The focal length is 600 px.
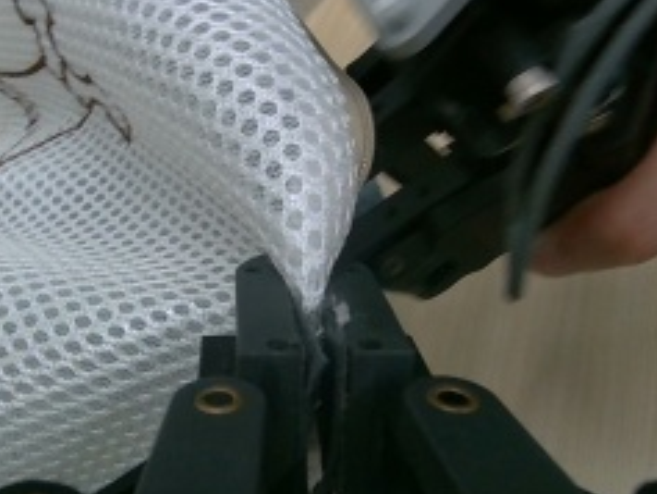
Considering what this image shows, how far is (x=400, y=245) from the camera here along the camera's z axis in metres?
0.169

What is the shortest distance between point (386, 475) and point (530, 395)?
207 mm

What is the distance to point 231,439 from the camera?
0.063 metres

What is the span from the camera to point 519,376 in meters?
0.272

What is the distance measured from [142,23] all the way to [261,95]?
0.037m

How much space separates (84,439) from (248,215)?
5.4cm

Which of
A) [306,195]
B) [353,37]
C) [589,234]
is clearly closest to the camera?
[306,195]

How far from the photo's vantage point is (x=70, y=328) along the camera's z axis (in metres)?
0.108

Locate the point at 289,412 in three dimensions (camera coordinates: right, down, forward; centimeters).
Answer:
(-0.5, 2.1, 7.7)

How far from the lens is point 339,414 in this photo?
8.0 centimetres

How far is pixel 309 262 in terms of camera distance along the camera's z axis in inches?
3.80

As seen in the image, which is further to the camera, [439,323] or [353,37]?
[353,37]

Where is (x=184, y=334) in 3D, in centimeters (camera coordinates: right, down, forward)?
(-2.6, 1.6, 10.6)

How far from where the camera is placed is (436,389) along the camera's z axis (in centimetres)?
7.3

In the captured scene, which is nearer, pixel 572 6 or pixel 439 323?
pixel 572 6

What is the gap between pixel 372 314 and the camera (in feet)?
0.285
